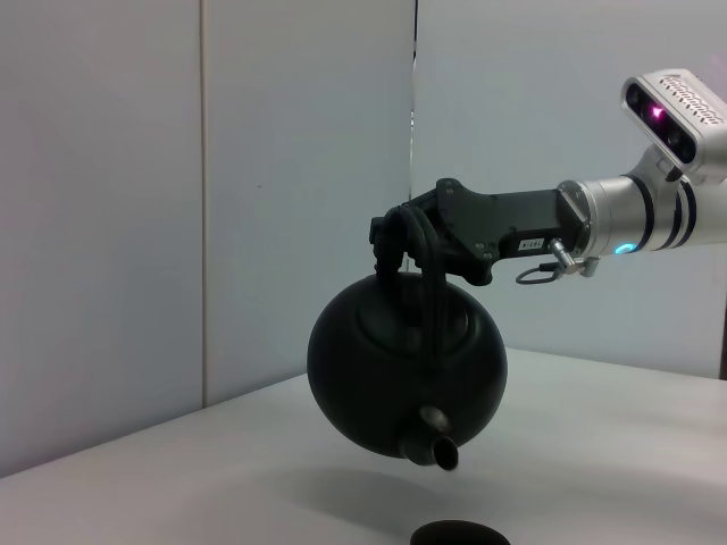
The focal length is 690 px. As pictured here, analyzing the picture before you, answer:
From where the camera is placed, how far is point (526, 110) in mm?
885

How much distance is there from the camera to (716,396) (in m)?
0.716

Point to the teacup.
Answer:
(460,534)

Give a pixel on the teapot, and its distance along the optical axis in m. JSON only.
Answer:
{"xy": [403, 363], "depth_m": 0.391}

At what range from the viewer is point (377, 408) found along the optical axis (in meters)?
0.392

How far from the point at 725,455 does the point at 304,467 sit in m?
0.332

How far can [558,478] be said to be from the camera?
50.7cm

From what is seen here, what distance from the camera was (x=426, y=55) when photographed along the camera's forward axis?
94.7 cm

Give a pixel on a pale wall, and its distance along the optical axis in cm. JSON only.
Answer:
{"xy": [138, 227], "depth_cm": 57.8}

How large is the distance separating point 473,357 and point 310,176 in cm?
42.0

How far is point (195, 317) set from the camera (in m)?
0.643

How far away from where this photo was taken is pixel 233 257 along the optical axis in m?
0.677

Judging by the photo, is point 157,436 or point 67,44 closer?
point 67,44

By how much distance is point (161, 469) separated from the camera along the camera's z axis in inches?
20.31

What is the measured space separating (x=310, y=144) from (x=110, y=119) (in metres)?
0.263

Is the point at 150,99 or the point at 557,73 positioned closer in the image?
the point at 150,99

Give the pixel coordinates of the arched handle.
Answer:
(415, 239)

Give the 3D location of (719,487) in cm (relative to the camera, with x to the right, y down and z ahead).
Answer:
(25.7, 15.0, 49.3)

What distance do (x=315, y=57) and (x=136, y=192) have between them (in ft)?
0.943

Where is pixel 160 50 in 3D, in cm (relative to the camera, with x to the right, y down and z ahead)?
(-16.2, -18.8, 58.1)

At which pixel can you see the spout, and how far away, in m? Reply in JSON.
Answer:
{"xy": [437, 449], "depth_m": 0.368}

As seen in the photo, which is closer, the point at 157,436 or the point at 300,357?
the point at 157,436
